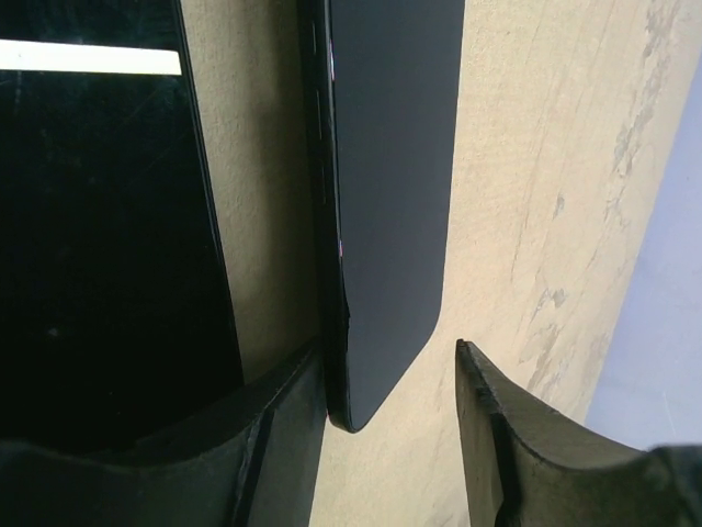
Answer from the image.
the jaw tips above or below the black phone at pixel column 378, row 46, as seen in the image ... below
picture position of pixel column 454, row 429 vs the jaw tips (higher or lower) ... lower
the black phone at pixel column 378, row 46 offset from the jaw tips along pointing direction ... 2.9 centimeters
